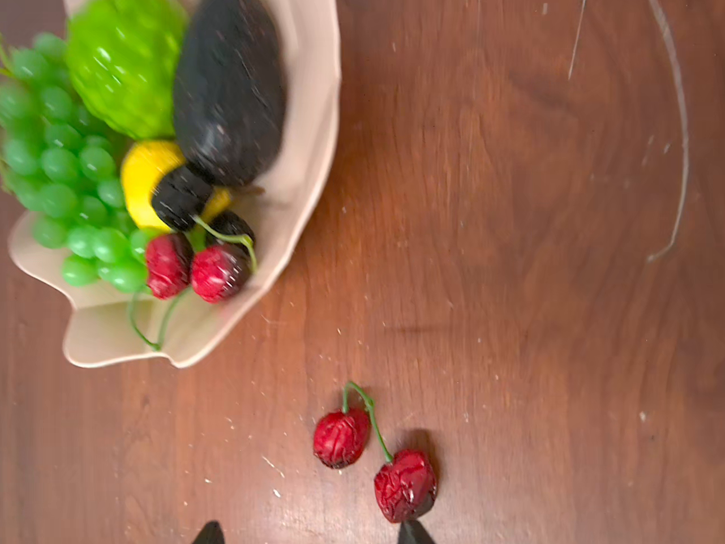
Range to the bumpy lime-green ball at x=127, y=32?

Roughly 19.5 centimetres.

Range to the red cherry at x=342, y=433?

Roughly 19.0 centimetres.

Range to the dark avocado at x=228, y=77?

Roughly 18.0 centimetres.

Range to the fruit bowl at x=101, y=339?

Roughly 23.1 centimetres.

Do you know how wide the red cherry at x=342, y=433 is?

Roughly 2.8 centimetres.

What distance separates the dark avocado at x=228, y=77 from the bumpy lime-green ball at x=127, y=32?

Roughly 6.5 centimetres.

